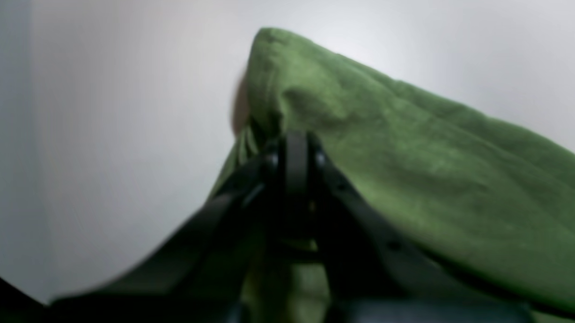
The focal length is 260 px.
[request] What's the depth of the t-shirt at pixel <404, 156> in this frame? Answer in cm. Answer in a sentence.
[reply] The distance from the camera to the t-shirt at pixel <404, 156> is 13.5 centimetres.
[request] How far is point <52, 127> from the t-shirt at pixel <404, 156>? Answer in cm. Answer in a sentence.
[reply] In the real scene, point <52, 127> and the t-shirt at pixel <404, 156> are separated by 18.5 centimetres, point to point.
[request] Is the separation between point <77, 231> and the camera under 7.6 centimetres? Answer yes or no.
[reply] No
